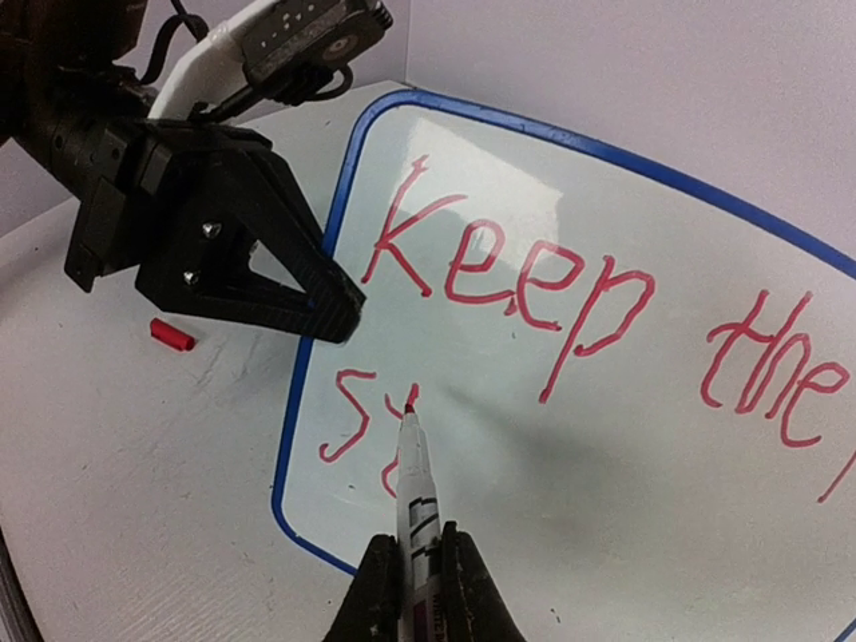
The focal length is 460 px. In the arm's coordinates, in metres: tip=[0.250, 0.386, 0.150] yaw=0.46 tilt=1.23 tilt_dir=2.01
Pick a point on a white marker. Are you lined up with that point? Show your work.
White marker: pixel (417, 503)
Where the gripper would land if it went straight down: (427, 555)
Offset right in the picture: about -0.002 m
Offset up in the picture: about 0.011 m
Picture right, in the arm's axes = (cos(yaw), sin(yaw)) = (cos(0.46), sin(0.46)) = (0.896, 0.444)
Picture up, in the arm's axes = (-sin(yaw), cos(yaw)) = (-0.444, 0.896)
Move = offset right * picture right + offset up * picture up = -0.002 * (0.896, 0.444) + 0.011 * (-0.444, 0.896) = (-0.007, 0.009) m
New position = tip + move = (0.250, 0.386) + (-0.007, 0.009) = (0.243, 0.395) m
Distance to move = sqrt((-0.007)^2 + 0.009^2) = 0.011 m
Lined up (within 0.02 m)? 0.011 < 0.02, so yes
